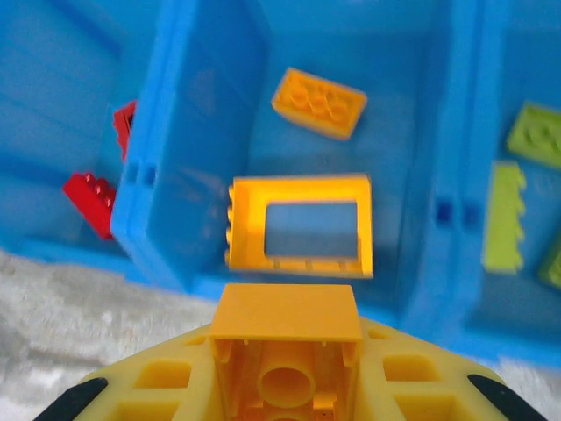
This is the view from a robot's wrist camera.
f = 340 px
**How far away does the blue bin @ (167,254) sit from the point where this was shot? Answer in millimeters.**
Somewhere near 190 millimeters.

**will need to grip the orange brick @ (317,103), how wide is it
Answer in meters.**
It measures about 0.037 meters.

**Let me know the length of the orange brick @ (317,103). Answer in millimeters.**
66 millimeters.

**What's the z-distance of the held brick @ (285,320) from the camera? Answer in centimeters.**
It's roughly 7.1 centimeters from the lens.

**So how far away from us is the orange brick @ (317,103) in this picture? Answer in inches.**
Around 10.0 inches.

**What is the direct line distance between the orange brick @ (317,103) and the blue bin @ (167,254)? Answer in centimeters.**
It's about 15.2 centimeters.

